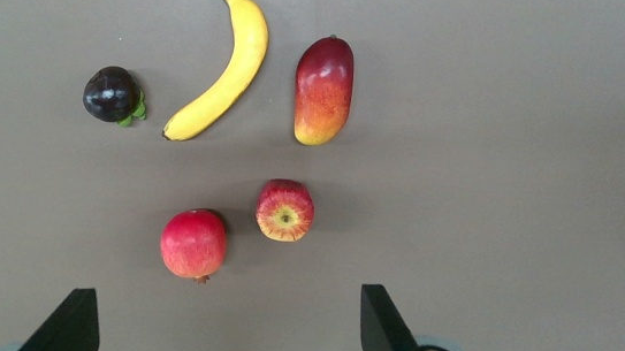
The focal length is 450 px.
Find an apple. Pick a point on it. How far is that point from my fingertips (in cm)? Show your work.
Where the fingertips would meet: at (232, 296), depth ≈ 16.4 cm
Apple: at (286, 210), depth ≈ 49.3 cm
Ahead = object depth - fingertip depth = 49.3 - 16.4 = 32.9 cm
Right of the fingertips ≈ 3.9 cm
Down from the fingertips ≈ 2.8 cm
Straight-line distance = sqrt(ahead^2 + right^2 + down^2) = sqrt(32.9^2 + 3.9^2 + 2.8^2) = 33.2 cm
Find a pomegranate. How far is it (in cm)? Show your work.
Pixel: (193, 237)
Edges: (182, 276), (204, 209)
Size in the image = sqrt((204 - 182)^2 + (276 - 209)^2) = 71 px
Real size ≈ 7.8 cm
Depth = focal length * real size / size in the image = 450 * 7.8 / 71 = 49.4 cm
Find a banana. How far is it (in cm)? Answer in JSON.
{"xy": [193, 117], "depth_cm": 49.9}
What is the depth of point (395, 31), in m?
0.510
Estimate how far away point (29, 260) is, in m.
0.578
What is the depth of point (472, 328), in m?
0.583
